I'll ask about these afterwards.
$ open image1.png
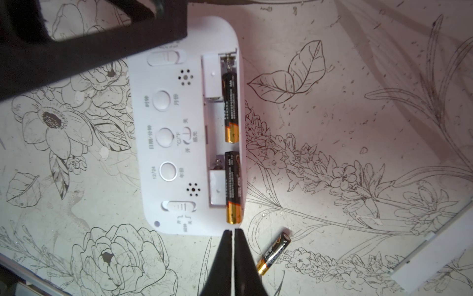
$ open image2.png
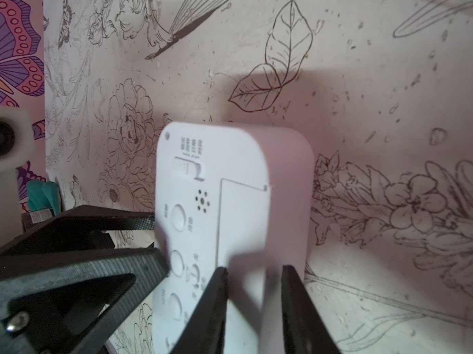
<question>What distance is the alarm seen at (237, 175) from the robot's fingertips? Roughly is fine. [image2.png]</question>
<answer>My estimate: 4 centimeters.</answer>
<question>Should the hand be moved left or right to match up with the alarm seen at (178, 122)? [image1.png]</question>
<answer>Looks like left.</answer>
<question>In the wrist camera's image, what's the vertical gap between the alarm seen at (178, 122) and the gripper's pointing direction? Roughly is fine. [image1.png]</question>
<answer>Around 5 centimeters up, I think.</answer>
